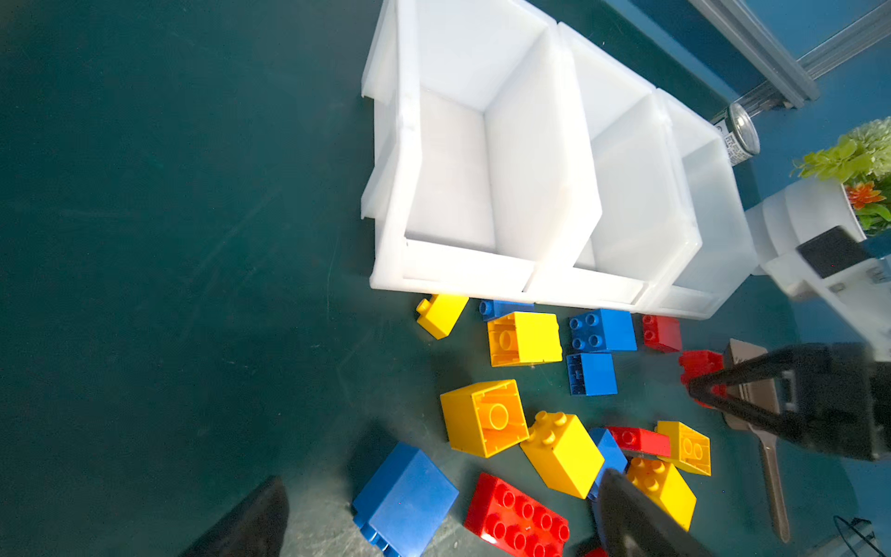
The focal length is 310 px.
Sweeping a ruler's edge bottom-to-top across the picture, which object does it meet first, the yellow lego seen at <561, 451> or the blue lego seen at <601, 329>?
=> the yellow lego
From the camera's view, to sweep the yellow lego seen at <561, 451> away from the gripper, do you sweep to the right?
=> yes
